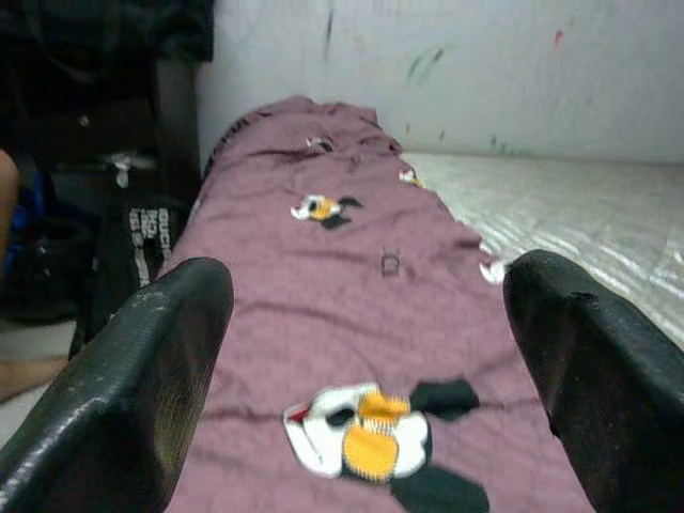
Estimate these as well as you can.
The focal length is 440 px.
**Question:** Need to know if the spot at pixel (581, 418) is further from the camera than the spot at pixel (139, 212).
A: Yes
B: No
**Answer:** B

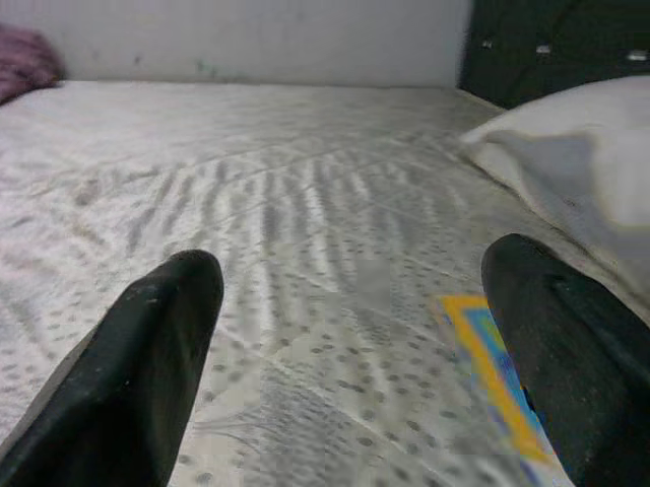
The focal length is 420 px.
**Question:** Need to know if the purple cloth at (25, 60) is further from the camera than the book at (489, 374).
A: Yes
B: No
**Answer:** A

